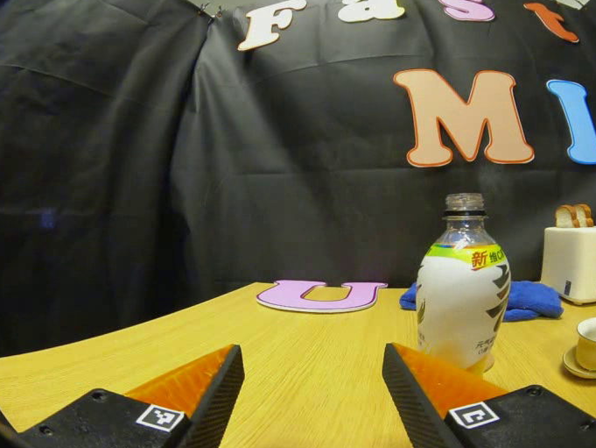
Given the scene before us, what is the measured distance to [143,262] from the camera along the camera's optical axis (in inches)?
28.94

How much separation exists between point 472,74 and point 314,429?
930mm

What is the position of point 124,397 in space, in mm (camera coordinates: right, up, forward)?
(-64, -71, 68)

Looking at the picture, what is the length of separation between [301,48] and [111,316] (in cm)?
112.2

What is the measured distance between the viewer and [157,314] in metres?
0.756

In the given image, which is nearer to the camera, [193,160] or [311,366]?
[311,366]

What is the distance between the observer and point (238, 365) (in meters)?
0.131

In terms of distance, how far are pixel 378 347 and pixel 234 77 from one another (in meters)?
1.038

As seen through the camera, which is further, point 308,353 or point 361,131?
point 361,131

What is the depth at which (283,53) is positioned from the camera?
822 millimetres

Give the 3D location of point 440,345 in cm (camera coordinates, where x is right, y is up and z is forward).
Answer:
(8.8, -8.7, 14.4)

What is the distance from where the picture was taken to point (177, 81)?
2.714 feet

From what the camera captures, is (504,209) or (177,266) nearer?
(504,209)

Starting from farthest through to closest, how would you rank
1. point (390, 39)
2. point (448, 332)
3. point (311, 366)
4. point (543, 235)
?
point (390, 39) → point (543, 235) → point (311, 366) → point (448, 332)

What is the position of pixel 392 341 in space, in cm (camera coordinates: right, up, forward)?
(14.2, -20.4, 37.6)

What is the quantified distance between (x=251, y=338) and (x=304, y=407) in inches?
8.12

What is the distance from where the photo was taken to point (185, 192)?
841mm

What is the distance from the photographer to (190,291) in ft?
2.787

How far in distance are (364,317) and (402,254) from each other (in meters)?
0.303

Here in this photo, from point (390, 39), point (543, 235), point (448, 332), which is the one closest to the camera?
point (448, 332)

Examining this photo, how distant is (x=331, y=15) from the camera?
2.467 ft

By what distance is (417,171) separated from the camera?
685 mm

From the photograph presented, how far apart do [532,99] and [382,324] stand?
807 millimetres
